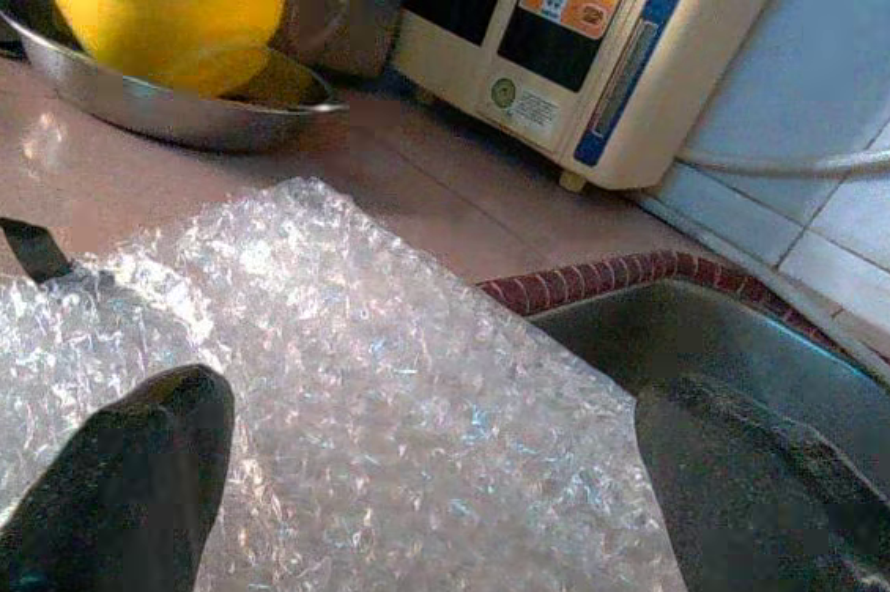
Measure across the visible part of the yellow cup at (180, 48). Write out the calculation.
True span ≈ 8.0 cm
Opposite edges: (84, 48), (265, 48)
Apparent span = 265 − 84 = 181 px
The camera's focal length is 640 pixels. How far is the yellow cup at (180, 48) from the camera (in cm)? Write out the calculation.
Depth = focal length × true span ÷ apparent span = 640 × 8.0 ÷ 181 = 28.3 cm
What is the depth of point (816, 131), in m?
0.473
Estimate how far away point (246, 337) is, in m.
0.150
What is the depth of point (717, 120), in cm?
51.6
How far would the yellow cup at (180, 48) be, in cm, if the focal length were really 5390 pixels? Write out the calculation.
Depth = focal length × true span ÷ apparent span = 5390 × 8.0 ÷ 181 = 238.2 cm
